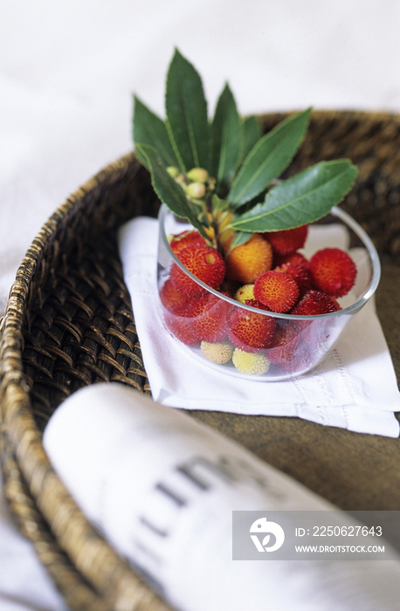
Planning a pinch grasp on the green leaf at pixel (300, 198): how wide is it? My estimate is 22 mm.
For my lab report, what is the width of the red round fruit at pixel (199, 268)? I'd put it at 25 mm.
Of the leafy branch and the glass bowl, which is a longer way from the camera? Looks like the leafy branch.
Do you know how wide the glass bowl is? Approximately 100 mm.
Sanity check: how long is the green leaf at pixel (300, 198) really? Roughly 62 mm.
